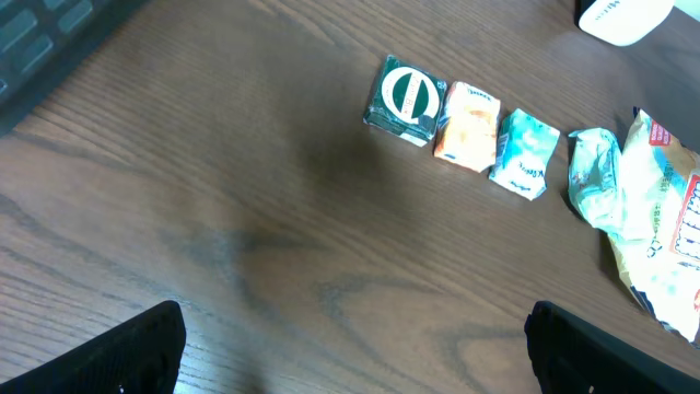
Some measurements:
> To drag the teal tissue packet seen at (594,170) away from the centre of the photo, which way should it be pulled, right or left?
right
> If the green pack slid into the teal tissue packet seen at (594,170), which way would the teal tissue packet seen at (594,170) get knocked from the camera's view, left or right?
right
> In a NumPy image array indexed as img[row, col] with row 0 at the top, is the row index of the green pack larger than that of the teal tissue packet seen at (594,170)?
no
